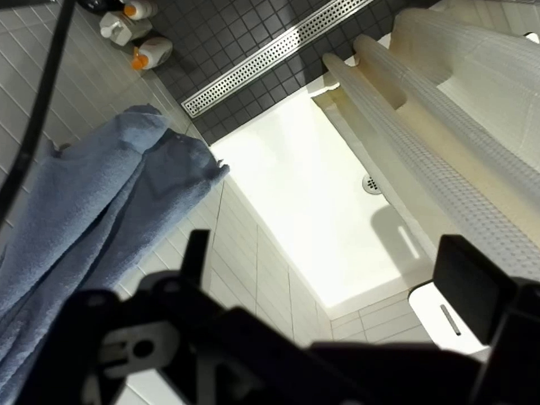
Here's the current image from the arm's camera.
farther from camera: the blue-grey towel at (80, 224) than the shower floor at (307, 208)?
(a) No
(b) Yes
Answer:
a
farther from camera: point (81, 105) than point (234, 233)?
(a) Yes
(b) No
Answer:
b
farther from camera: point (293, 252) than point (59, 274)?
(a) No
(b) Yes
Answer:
b
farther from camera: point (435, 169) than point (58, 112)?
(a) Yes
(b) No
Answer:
b
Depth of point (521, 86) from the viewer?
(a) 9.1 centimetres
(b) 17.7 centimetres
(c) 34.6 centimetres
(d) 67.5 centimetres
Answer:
d
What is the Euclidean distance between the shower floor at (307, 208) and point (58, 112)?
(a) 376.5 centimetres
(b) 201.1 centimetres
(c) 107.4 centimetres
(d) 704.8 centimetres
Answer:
c
